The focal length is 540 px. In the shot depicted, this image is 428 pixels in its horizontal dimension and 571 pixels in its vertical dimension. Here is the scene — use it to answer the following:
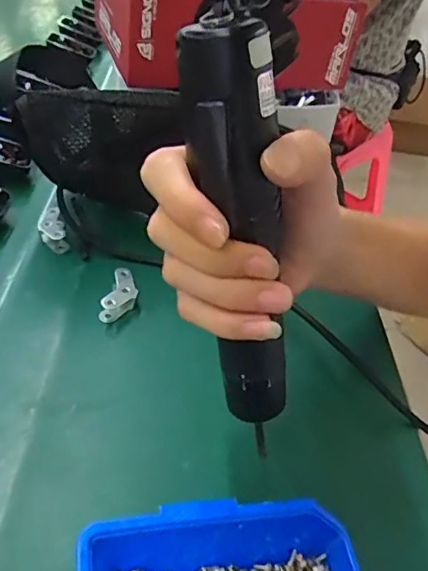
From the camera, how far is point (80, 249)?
1.475 feet

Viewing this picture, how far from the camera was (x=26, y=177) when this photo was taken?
53.8cm

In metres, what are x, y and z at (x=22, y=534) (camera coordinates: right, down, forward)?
(-0.098, 0.127, 0.279)

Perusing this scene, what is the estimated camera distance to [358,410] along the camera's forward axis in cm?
37.9

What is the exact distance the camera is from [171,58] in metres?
0.495

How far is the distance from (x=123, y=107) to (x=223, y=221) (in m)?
0.250

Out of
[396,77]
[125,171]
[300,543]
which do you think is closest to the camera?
[300,543]

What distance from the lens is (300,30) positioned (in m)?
0.516

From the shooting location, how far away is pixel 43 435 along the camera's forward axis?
0.323 meters

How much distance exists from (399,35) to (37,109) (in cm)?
100.5

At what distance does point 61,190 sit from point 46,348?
14.4 centimetres

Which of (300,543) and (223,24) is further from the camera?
(300,543)

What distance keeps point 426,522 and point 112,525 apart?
203mm

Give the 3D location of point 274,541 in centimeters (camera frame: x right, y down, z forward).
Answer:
(2.9, 12.2, 25.8)

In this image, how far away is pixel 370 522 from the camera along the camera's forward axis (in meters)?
0.338

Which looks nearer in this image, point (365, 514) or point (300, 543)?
point (300, 543)

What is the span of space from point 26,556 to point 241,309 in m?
0.167

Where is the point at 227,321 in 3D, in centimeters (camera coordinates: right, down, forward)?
(0.6, 1.6, 23.9)

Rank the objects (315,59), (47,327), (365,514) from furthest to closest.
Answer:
(315,59) → (47,327) → (365,514)

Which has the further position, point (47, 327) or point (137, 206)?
point (137, 206)

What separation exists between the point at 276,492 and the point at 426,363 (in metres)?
1.136

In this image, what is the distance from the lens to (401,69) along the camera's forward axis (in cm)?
122.2

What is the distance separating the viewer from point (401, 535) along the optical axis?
32.5cm
